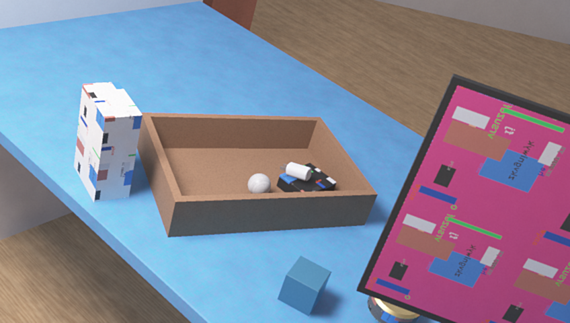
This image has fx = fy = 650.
* **the box at [107, 140] depth from viewpoint (cm):** 102
* **closer one (the ball at [259, 184], the spot at [561, 147]):** spot at [561, 147]
* **distance from camera to the charger at [297, 171] (cm):** 122
